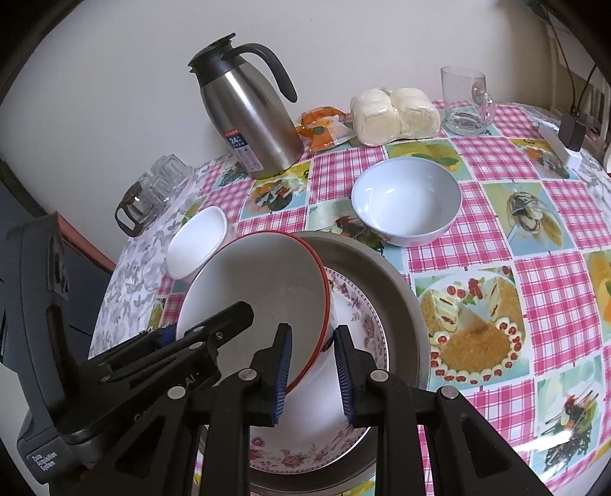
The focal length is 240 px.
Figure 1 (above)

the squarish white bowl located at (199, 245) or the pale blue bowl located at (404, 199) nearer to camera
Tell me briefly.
The pale blue bowl is in front.
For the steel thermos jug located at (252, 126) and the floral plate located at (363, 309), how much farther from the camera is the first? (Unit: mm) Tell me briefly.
My estimate is 154mm.
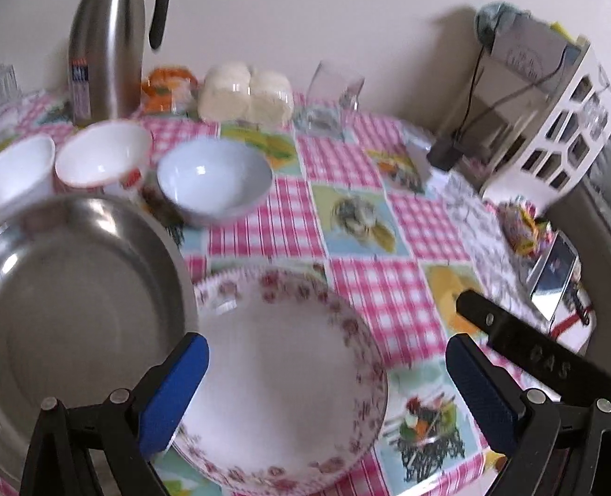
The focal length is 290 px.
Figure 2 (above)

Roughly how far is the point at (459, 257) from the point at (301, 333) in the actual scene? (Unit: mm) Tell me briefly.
They're about 275mm apart.
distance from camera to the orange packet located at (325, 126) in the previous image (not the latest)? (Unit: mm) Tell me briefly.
357mm.
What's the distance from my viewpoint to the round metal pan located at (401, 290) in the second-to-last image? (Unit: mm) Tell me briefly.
155mm or so.
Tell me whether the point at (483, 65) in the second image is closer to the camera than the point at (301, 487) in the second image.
Nope.
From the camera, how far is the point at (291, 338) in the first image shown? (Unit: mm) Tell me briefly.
Maybe 115mm.
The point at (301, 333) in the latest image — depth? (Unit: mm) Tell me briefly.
The depth is 236mm.
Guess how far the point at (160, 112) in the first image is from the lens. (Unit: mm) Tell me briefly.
Somewhere near 440mm.
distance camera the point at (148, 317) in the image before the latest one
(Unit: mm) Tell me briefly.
I'd estimate 348mm.
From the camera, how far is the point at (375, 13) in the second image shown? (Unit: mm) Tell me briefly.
I'd say 433mm.
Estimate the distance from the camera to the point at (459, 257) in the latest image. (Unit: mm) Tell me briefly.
Around 377mm.
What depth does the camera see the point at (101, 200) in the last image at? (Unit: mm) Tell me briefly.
I'd estimate 191mm.
